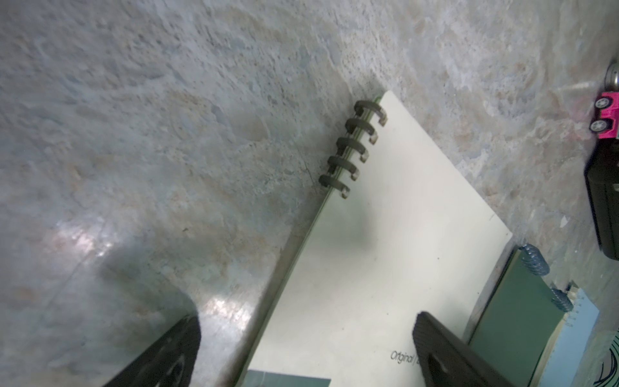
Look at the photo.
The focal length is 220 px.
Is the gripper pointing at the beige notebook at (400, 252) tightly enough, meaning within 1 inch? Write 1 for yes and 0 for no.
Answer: 0
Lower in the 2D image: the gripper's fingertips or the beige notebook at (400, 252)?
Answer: The gripper's fingertips are lower in the 2D image.
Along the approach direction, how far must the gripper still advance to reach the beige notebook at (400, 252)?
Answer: 4.9 centimeters more.
